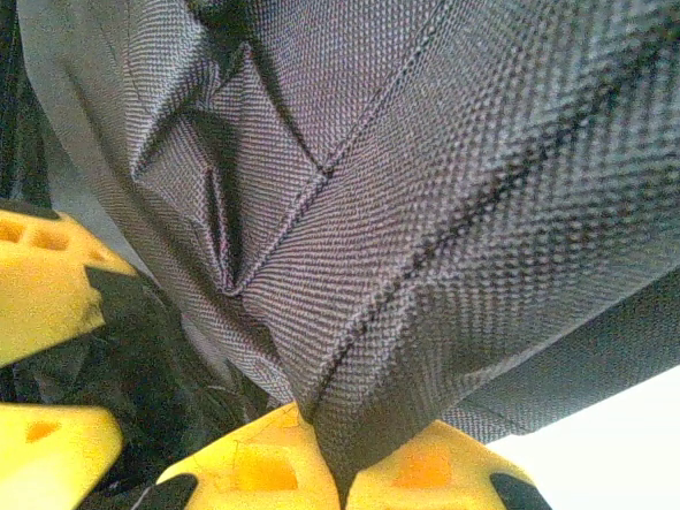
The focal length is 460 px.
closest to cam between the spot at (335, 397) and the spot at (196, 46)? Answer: The spot at (335, 397).
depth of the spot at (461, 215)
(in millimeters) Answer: 53 mm.
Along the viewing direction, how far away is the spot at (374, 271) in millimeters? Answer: 62 mm.
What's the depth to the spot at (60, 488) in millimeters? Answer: 95 mm.
